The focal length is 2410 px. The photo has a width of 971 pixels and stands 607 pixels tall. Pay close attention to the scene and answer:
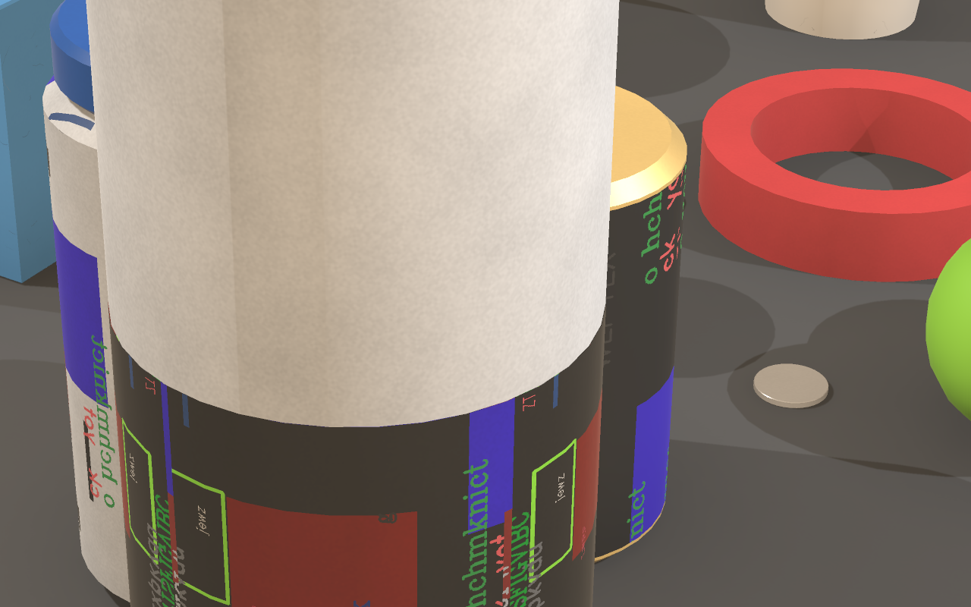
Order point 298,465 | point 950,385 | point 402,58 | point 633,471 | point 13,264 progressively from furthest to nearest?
point 13,264, point 950,385, point 633,471, point 298,465, point 402,58

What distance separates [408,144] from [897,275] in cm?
40.9

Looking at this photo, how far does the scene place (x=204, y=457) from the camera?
40.1cm

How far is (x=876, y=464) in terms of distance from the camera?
0.662 metres

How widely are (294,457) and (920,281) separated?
39.6 cm

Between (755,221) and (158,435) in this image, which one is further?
(755,221)

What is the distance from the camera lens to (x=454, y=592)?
1.350ft

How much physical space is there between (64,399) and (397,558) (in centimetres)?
30.0

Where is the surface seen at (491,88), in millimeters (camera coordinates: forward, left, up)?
(367, -1, 33)

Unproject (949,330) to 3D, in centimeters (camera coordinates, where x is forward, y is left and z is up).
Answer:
(65.2, -12.6, -0.7)

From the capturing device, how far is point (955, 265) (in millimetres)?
658

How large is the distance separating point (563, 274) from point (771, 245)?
14.58 inches

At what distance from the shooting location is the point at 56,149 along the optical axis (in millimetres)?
545

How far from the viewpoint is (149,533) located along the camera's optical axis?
0.424m

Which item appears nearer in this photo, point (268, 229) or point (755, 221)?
point (268, 229)

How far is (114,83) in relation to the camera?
38.2 cm

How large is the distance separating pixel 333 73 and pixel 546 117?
37 millimetres

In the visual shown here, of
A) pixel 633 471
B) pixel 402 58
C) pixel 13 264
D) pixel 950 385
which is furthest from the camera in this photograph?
pixel 13 264

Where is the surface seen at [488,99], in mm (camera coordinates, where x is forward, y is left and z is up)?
(368, 0, 31)

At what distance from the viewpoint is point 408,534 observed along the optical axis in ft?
1.319

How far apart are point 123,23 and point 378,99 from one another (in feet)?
0.143

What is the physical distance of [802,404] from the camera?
2.250 feet

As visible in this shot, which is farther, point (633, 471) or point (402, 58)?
point (633, 471)
